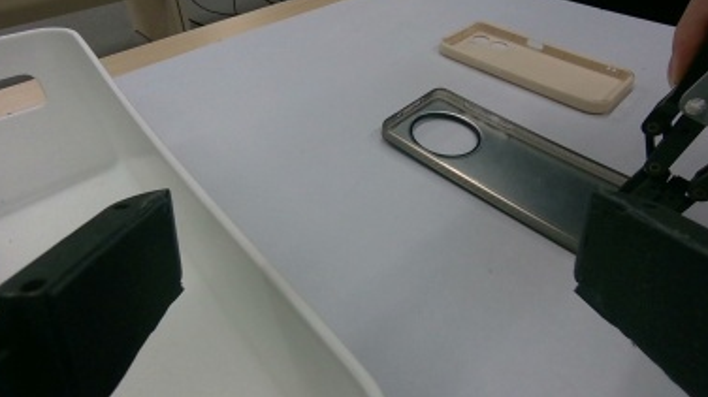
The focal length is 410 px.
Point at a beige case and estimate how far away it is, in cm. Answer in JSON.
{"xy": [579, 81], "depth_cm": 37.2}
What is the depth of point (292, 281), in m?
0.221
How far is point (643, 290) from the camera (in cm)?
6.9
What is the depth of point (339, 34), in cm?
45.5
